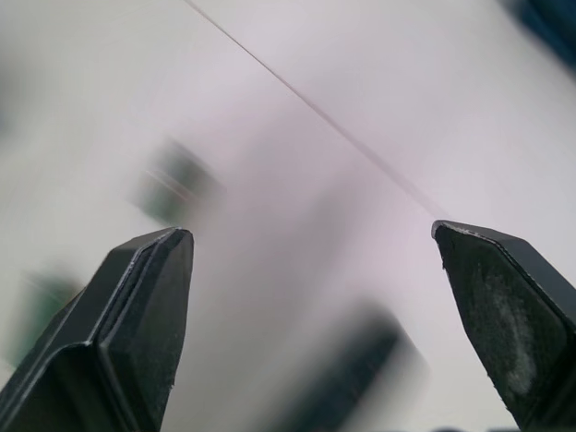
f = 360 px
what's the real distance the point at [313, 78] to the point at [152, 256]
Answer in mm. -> 231 mm
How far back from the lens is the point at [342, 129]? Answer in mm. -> 259 mm
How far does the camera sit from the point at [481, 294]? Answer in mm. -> 78 mm
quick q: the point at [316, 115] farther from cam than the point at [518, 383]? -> yes
